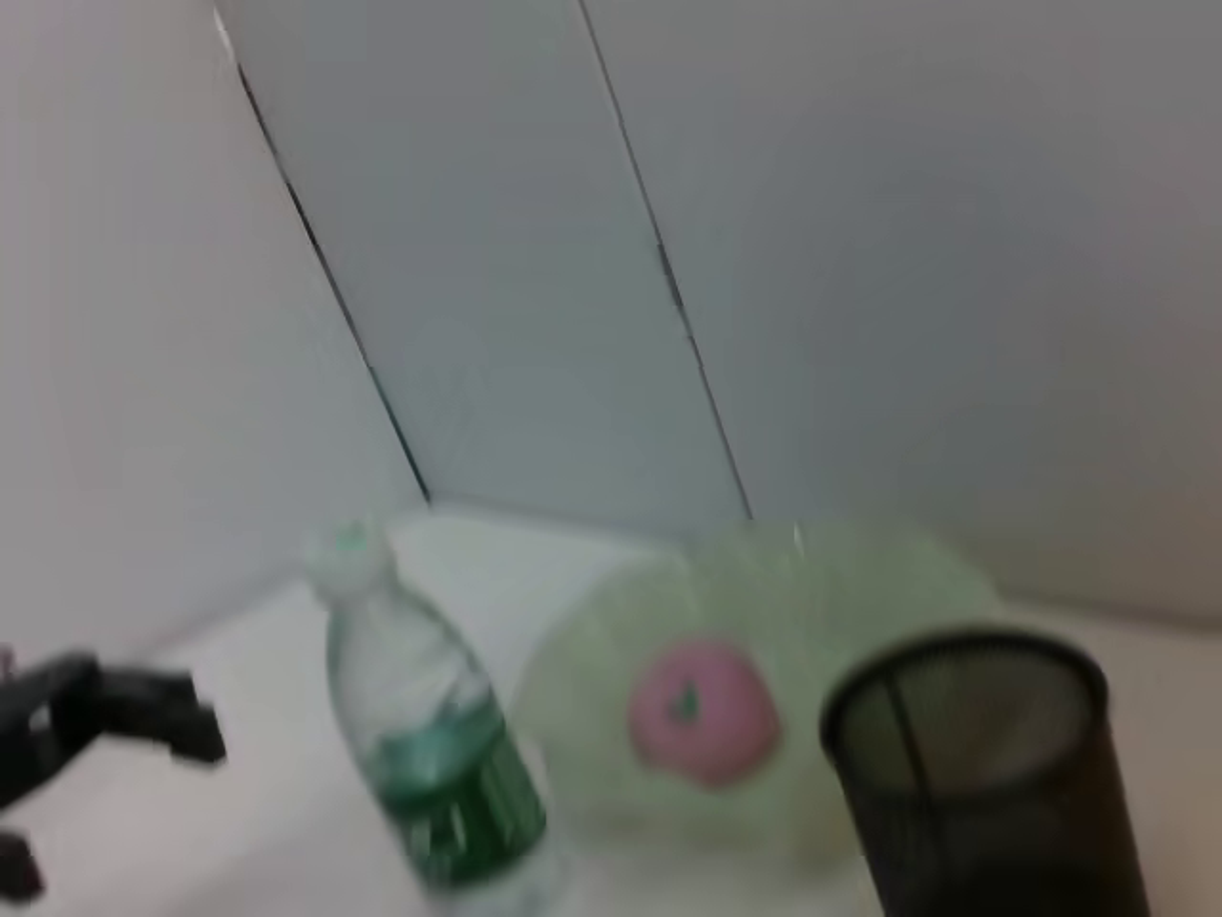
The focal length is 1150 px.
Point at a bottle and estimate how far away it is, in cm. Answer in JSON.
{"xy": [430, 767], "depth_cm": 43.7}
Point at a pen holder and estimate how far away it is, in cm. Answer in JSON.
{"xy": [984, 767], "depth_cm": 38.7}
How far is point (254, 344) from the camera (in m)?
0.904
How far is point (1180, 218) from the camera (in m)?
0.429
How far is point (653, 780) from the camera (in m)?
0.495
